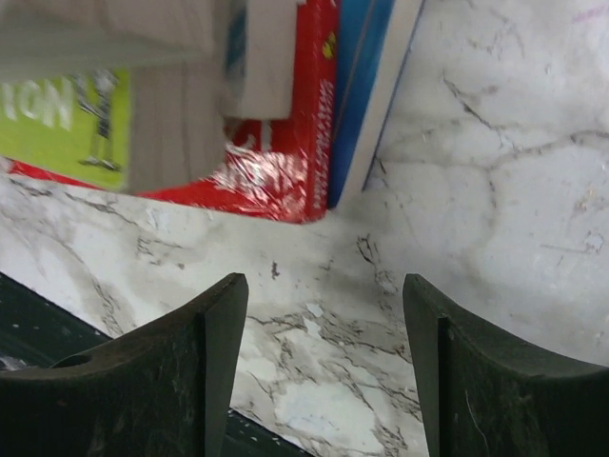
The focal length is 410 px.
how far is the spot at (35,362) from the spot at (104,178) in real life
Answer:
0.26 meters
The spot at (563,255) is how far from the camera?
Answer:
0.15 meters
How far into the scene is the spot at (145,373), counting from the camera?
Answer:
0.07 meters
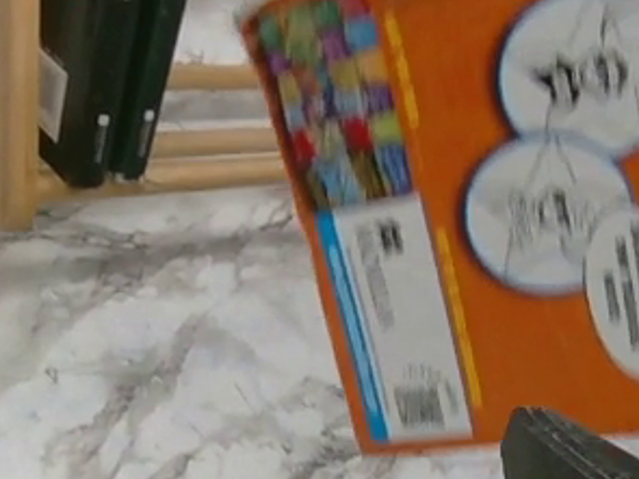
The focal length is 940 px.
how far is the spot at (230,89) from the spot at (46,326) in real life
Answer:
0.20 meters
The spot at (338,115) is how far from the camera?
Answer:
0.23 meters
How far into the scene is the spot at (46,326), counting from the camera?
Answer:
0.46 meters
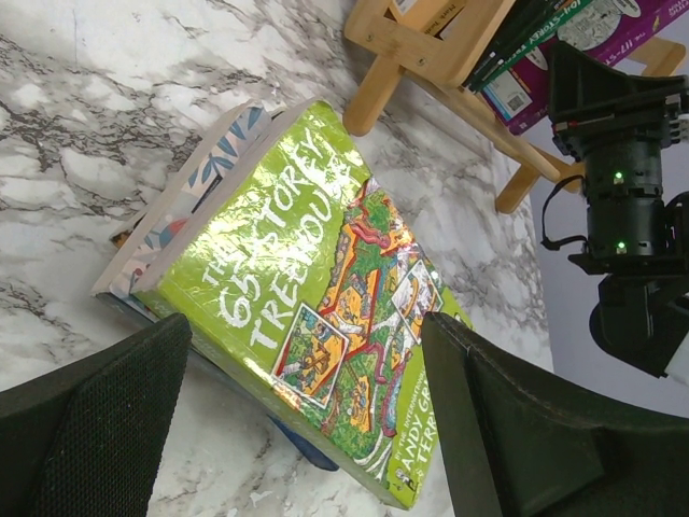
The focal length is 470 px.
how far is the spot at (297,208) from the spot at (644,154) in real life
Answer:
0.32 meters
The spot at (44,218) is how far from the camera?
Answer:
0.22 meters
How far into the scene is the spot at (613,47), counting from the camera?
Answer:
0.42 meters
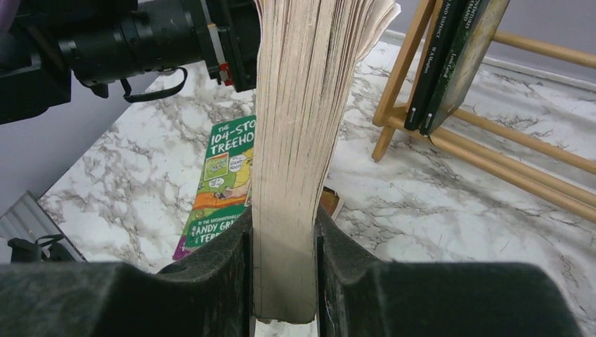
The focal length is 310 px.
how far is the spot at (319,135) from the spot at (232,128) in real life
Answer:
0.37 meters
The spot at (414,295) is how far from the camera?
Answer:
0.03 meters
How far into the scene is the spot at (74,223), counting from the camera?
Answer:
0.63 meters
